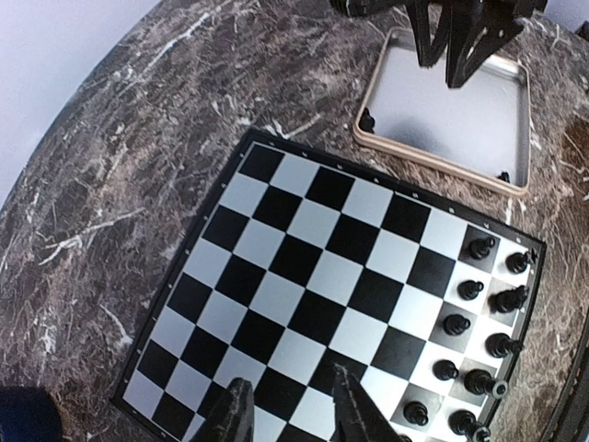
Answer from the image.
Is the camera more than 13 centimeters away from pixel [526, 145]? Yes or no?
yes
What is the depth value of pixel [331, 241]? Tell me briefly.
23.2 centimeters.
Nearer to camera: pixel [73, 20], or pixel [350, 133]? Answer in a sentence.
Pixel [350, 133] is in front.
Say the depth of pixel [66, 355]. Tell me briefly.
Approximately 25.5 centimeters.
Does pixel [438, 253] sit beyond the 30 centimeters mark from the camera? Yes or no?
no
